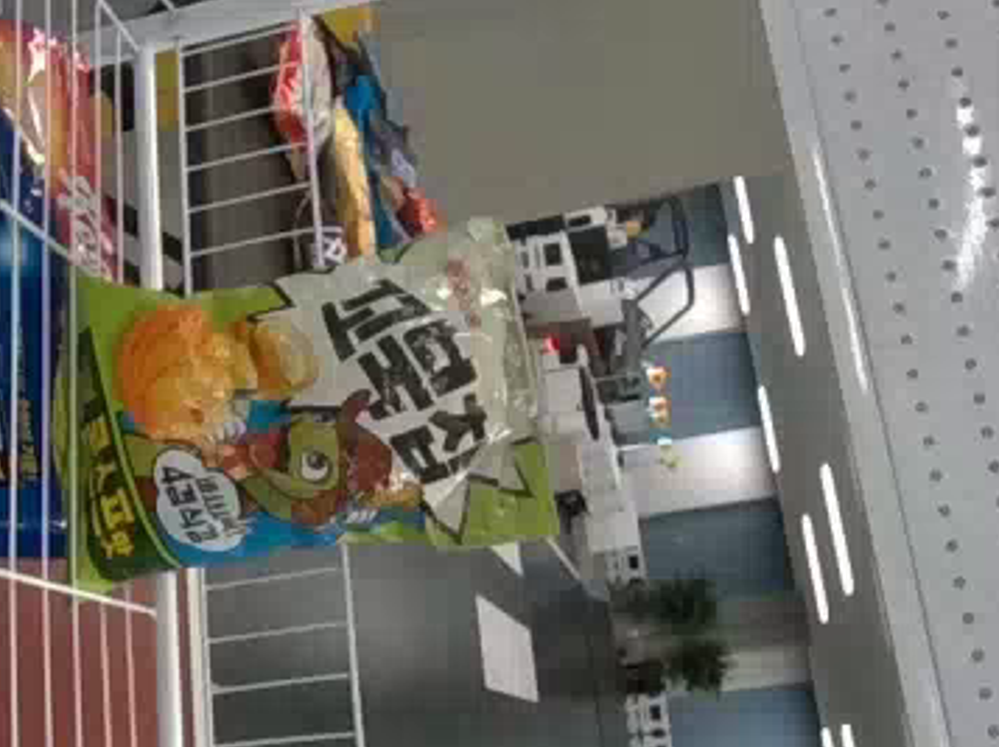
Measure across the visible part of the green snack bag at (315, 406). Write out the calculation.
True size ≈ 20.1 cm
Opposite edges: (77, 440), (529, 376)
Apparent size = √((529 - 77)² + (440 - 376)²) = 457 px
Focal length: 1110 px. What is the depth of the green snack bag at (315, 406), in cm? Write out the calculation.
Depth = focal length × true size / apparent size = 1110 × 20.1 / 457 = 48.8 cm
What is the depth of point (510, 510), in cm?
48.5
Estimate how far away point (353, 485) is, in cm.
46.7
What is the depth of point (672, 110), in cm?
217.4
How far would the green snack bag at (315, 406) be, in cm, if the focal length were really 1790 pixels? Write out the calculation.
Depth = focal length × true size / apparent size = 1790 × 20.1 / 457 = 78.7 cm
